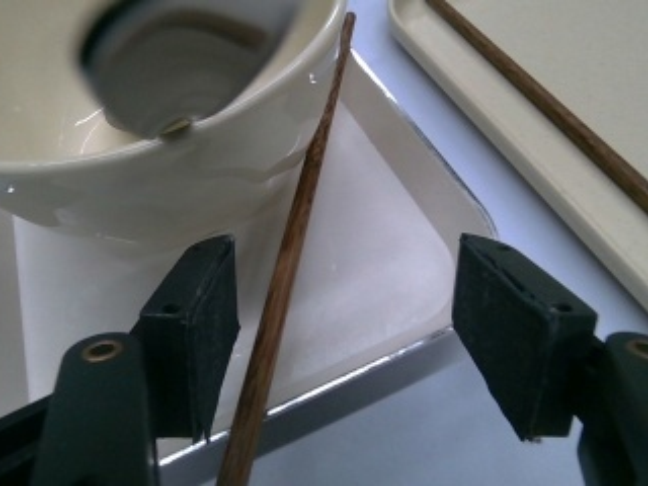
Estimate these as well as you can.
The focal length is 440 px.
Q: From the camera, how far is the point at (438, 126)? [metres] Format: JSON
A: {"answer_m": 0.175}
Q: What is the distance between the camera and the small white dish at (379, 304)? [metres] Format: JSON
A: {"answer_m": 0.135}
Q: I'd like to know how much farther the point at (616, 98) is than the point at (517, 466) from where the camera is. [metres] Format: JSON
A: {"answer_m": 0.065}
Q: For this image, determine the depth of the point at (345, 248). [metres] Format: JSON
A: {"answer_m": 0.146}
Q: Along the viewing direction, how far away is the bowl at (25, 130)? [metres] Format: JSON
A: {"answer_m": 0.139}
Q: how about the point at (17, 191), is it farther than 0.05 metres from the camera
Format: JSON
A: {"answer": true}
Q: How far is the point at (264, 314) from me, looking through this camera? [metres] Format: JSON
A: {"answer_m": 0.133}
